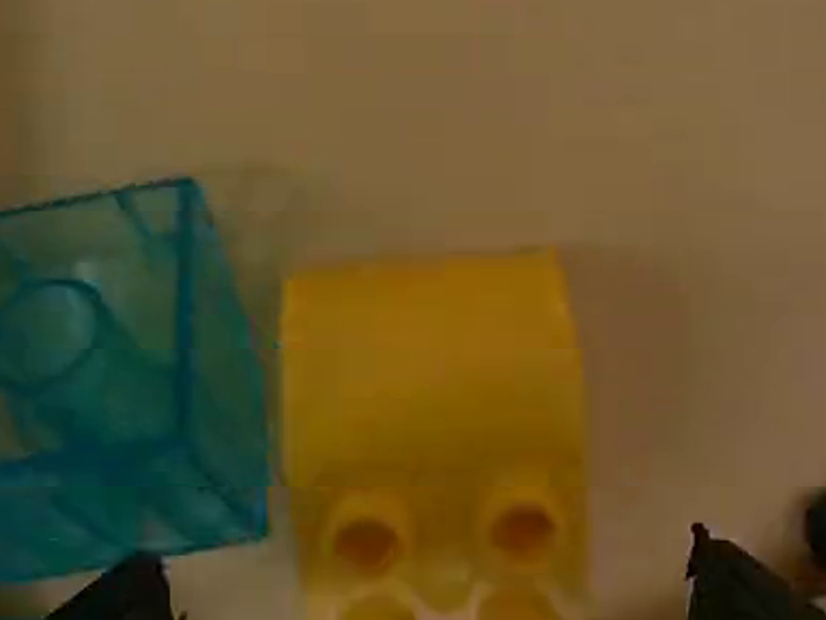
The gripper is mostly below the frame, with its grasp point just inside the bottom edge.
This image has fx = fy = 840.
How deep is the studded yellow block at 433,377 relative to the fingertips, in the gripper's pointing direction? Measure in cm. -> Around 0.6 cm
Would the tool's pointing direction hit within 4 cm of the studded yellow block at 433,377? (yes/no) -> Yes
